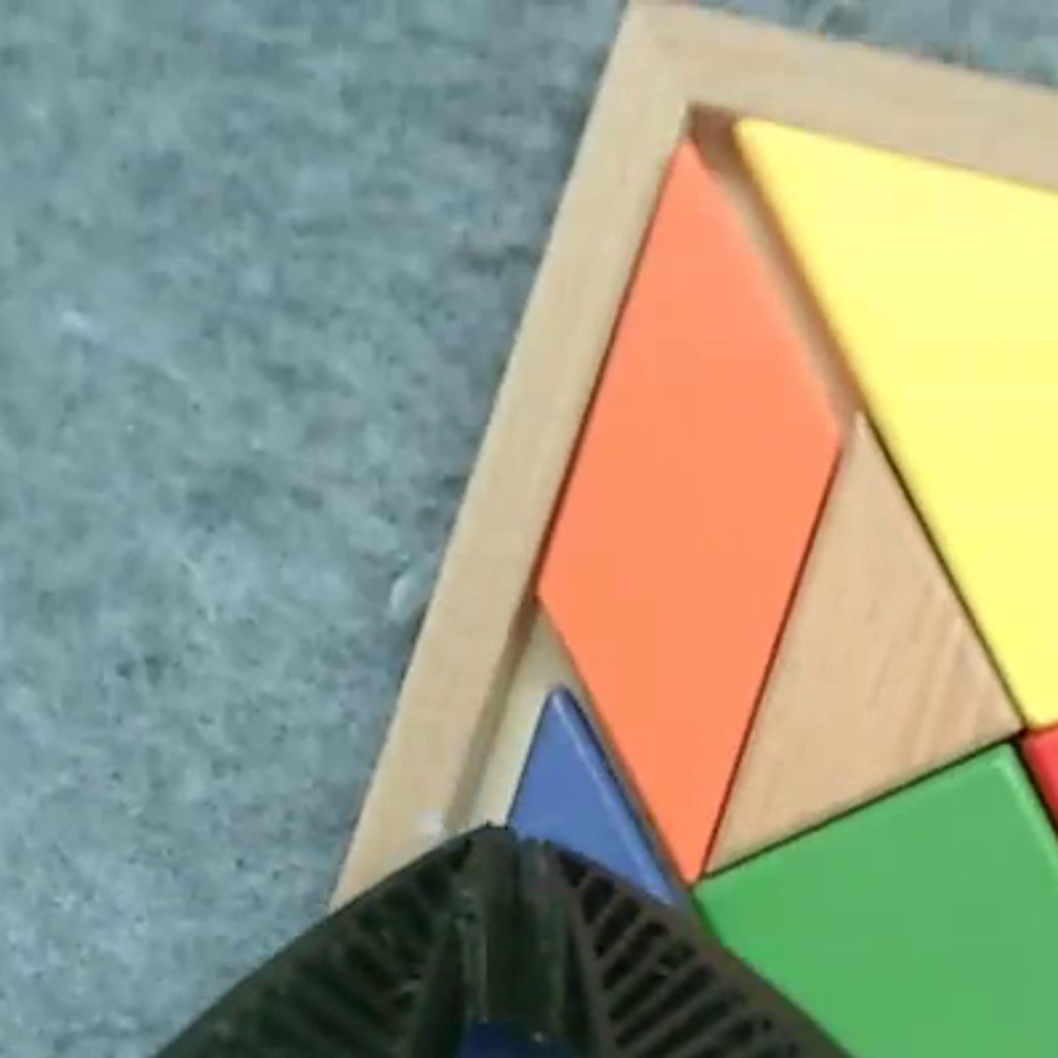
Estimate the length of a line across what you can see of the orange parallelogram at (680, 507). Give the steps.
True size ≈ 2.6 cm
Opposite edges: (569, 471), (806, 549)
Size in the image = √((806 − 569)² + (549 − 471)²) = 250 px
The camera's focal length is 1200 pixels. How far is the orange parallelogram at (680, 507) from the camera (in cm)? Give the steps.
Depth = focal length × true size / size in the image = 1200 × 2.6 / 250 = 12.5 cm
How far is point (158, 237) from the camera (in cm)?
14.7
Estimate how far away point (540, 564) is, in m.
0.128
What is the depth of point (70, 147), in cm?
15.0
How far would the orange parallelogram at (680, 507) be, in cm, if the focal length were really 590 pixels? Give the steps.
Depth = focal length × true size / size in the image = 590 × 2.6 / 250 = 6.1 cm
